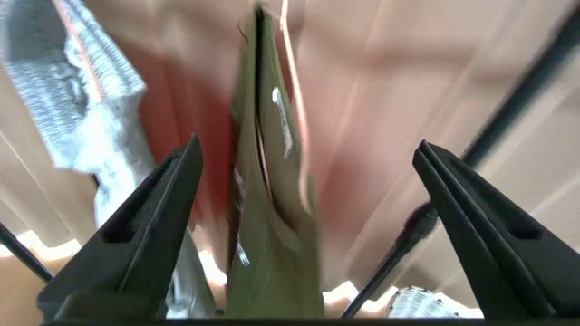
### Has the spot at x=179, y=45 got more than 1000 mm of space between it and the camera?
No

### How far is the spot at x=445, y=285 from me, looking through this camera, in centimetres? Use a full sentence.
From where the picture was taken, the spot at x=445, y=285 is about 76.1 cm away.

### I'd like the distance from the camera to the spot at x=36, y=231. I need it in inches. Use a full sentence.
Looking through the camera, the spot at x=36, y=231 is about 35.7 in away.

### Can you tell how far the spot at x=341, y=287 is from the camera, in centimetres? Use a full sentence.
The distance between the lens and the spot at x=341, y=287 is 113.0 cm.

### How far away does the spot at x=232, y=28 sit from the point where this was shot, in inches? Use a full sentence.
Relative to the camera, the spot at x=232, y=28 sits at a depth of 18.0 in.

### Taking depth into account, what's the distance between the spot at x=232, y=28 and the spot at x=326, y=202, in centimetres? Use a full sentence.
The distance separating the spot at x=232, y=28 and the spot at x=326, y=202 is roughly 51.7 cm.

